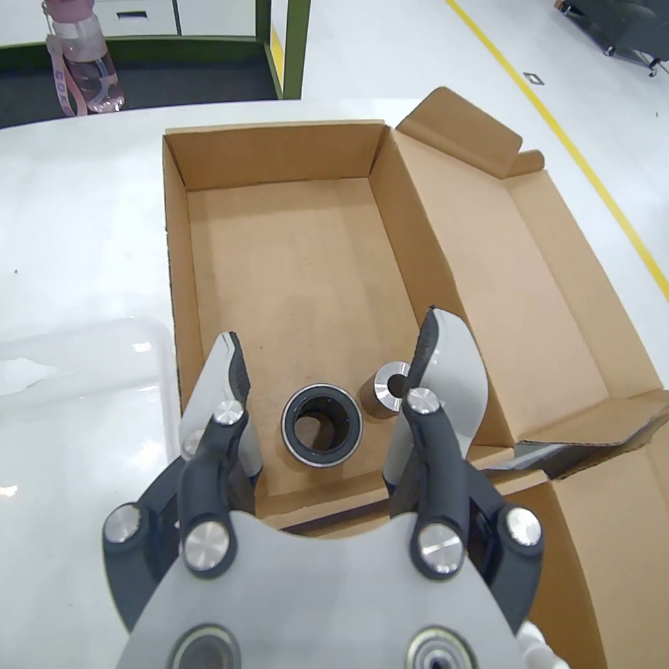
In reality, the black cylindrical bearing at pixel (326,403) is 5 centimeters wide.
